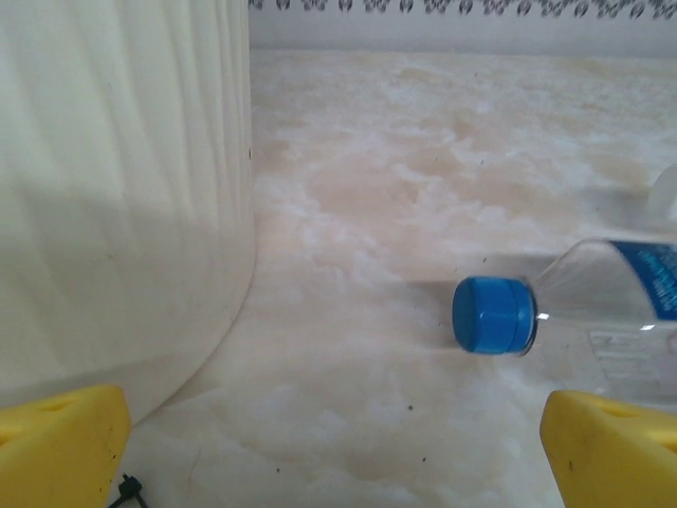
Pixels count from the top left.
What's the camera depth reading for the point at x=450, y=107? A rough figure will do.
roughly 345 millimetres
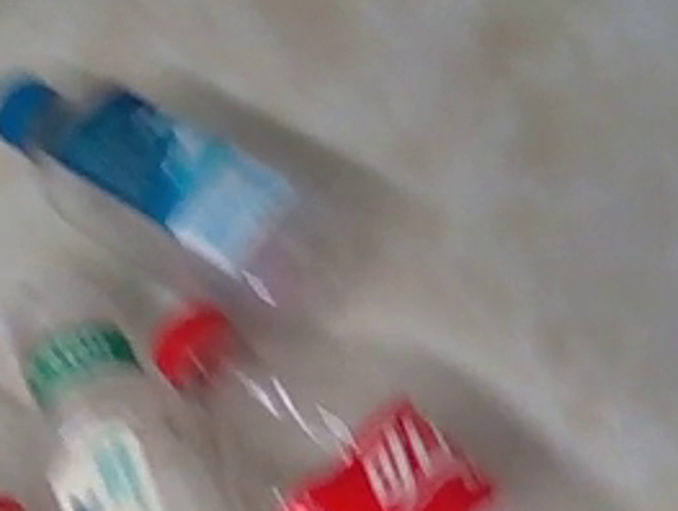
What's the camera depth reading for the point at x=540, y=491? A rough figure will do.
roughly 349 millimetres
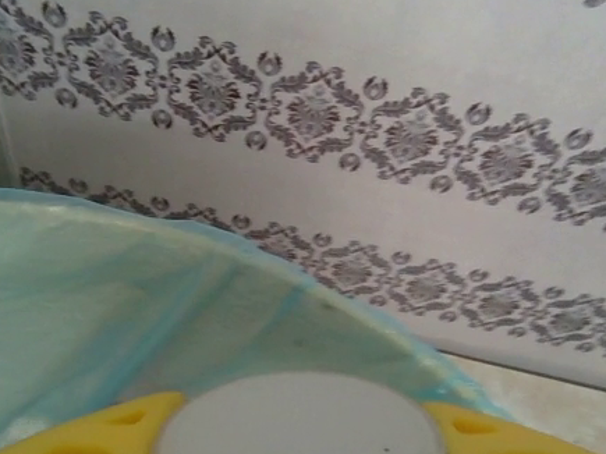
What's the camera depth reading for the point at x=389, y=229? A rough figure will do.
roughly 385 millimetres
